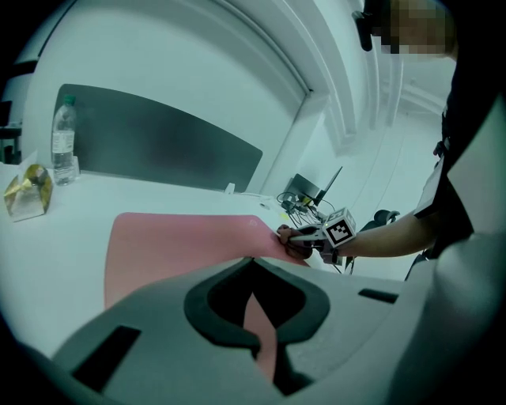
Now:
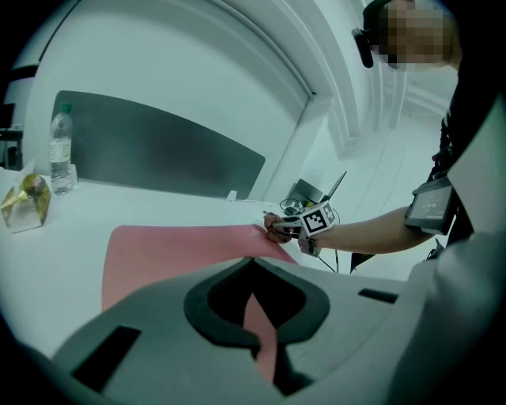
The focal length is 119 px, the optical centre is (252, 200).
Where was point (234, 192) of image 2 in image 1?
[232, 185]
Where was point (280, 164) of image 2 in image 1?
[277, 159]
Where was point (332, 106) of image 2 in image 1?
[329, 103]
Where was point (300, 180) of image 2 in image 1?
[297, 175]
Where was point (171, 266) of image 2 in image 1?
[174, 251]
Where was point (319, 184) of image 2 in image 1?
[315, 180]
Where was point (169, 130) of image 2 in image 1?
[170, 123]
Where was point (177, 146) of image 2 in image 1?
[178, 139]
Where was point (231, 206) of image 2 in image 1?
[230, 199]
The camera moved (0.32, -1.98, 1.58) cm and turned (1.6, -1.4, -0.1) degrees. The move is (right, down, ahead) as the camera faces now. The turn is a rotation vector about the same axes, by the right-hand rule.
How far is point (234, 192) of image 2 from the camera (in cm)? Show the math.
Same point in image 1: (232, 185)
Lens distortion: small
Corrected for the turn = (232, 185) rotated by (-1.6, 1.4, 0.1) degrees = (235, 188)
Shift in y = 188 - 192 = -4 px, too small to triangulate
Depth ≈ 54.0 cm
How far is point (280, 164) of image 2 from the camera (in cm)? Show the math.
Same point in image 1: (277, 159)
Lens distortion: small
Corrected for the turn = (277, 159) rotated by (-1.6, 1.4, 0.1) degrees = (280, 163)
Shift in y = 163 - 164 = -1 px, too small to triangulate
Depth ≈ 102.0 cm
